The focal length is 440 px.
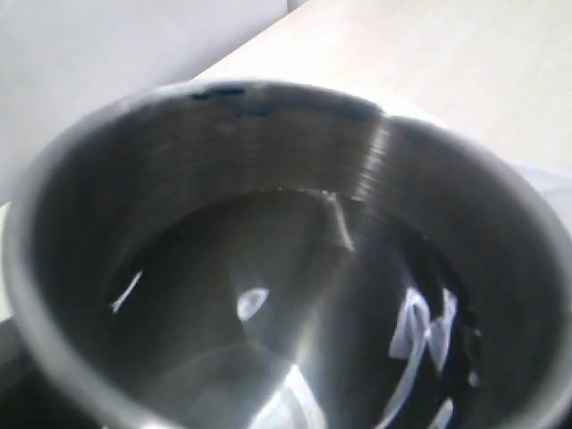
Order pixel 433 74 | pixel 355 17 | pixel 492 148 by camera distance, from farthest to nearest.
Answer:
1. pixel 355 17
2. pixel 433 74
3. pixel 492 148

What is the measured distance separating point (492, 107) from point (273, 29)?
357 mm

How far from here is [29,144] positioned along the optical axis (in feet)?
1.48

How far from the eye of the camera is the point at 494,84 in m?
0.52

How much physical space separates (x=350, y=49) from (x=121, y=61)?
0.992 ft

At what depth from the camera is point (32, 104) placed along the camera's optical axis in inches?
17.36

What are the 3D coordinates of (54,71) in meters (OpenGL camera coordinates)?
(-0.233, 0.125, -0.451)

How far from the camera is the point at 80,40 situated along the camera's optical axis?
18.30 inches

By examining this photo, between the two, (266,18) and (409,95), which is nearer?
(409,95)

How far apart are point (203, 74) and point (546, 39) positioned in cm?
45.7

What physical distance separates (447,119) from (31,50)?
0.42m

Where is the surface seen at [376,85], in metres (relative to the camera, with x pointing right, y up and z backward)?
(0.113, 0.133, -0.538)

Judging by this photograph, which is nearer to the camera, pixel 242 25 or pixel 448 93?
pixel 448 93

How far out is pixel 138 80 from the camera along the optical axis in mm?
542

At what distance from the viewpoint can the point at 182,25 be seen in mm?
575

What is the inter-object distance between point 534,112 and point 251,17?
42.5 centimetres

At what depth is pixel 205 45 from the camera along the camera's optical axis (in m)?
0.62

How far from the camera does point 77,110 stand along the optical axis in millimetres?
484

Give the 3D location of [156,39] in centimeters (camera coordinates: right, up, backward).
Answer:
(-15.7, 19.1, -54.7)

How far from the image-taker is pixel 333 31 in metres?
0.66

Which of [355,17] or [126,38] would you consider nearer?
[126,38]

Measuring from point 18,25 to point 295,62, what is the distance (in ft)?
1.06

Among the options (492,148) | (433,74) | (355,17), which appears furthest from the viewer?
(355,17)
